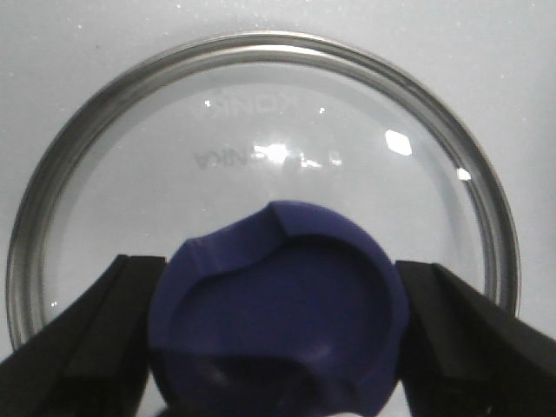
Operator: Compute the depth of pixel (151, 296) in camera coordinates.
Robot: 90mm.
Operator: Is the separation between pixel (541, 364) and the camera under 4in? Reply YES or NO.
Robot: YES.
